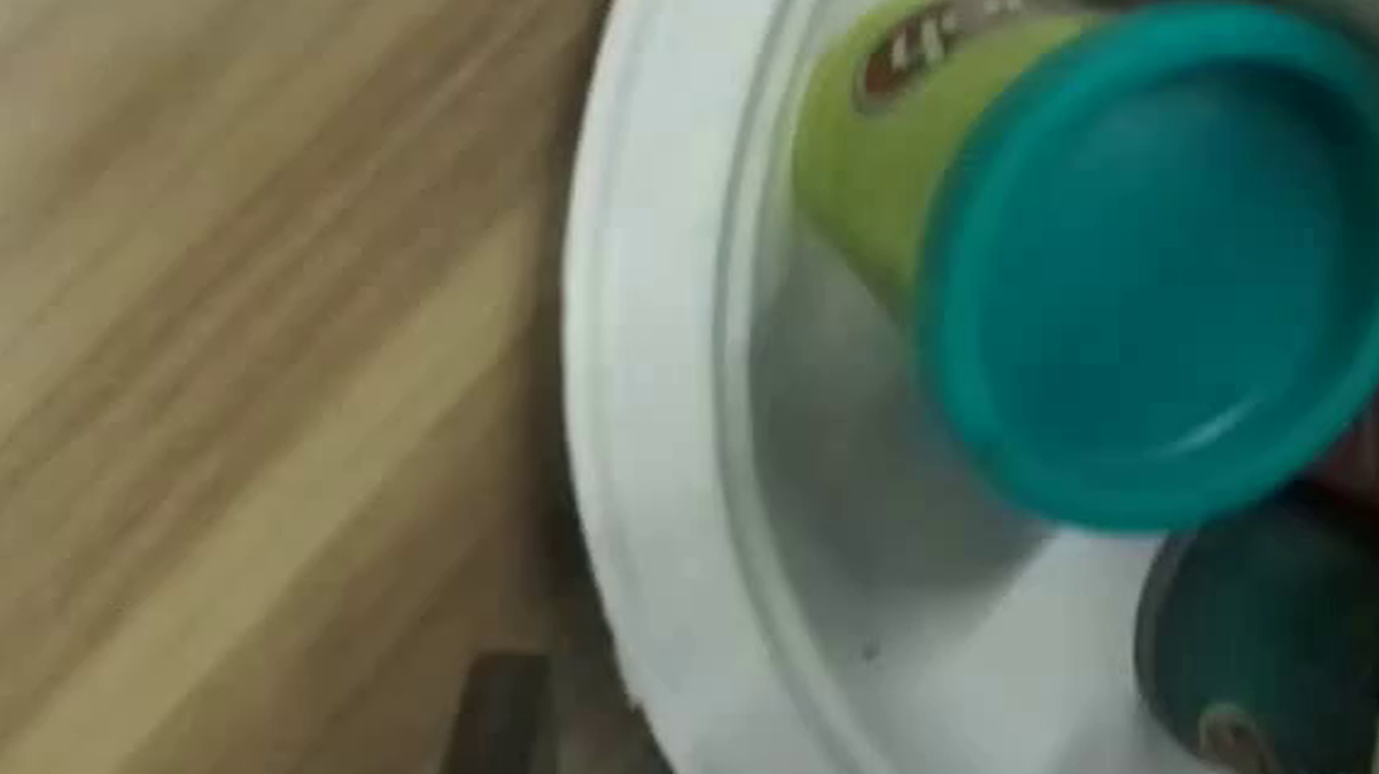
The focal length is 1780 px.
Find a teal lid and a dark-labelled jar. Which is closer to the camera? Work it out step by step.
Teal lid: pixel (1181, 268), depth ≈ 16.4 cm
Dark-labelled jar: pixel (1324, 670), depth ≈ 20.5 cm
Depths: 16.4 < 20.5
Closer to the camera: teal lid
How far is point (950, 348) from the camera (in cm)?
15.9
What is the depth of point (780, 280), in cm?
20.0
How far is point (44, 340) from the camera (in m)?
0.187
